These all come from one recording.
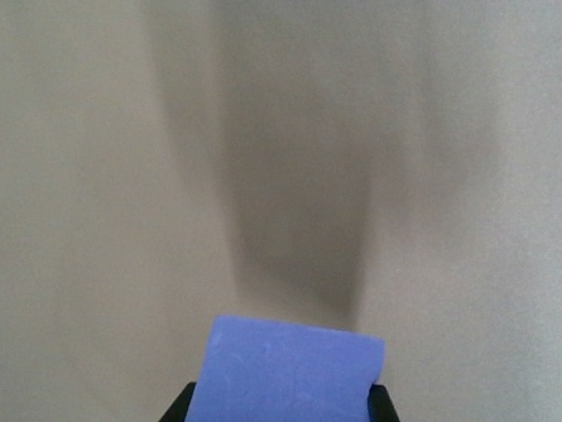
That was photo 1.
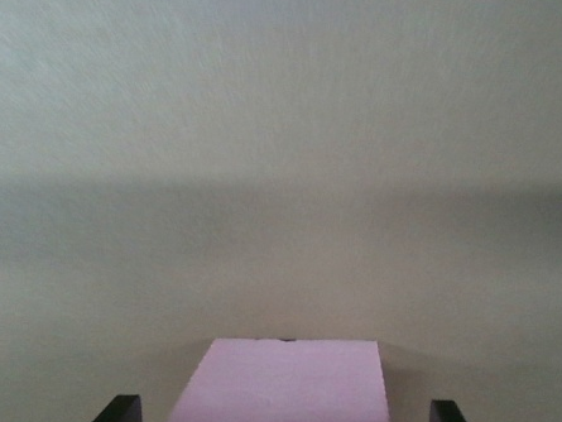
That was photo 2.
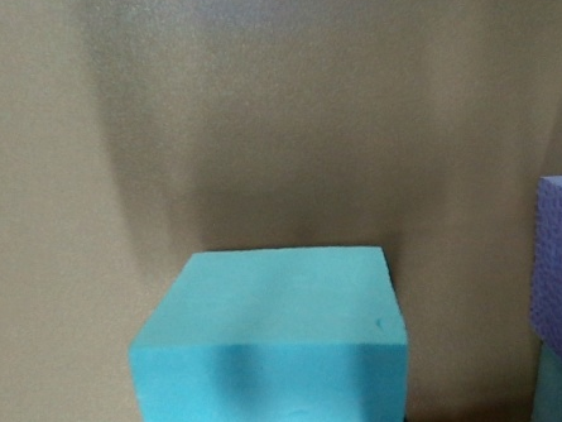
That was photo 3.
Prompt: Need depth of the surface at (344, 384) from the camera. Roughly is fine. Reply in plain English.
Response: Approximately 10 centimeters.

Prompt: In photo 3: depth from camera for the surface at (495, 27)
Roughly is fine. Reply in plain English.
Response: Its depth is about 15 centimeters.

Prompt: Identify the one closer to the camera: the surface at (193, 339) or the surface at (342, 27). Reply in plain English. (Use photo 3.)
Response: Should be the surface at (193, 339).

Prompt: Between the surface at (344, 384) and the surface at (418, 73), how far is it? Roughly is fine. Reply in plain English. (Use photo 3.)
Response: Somewhere around 10 centimeters.

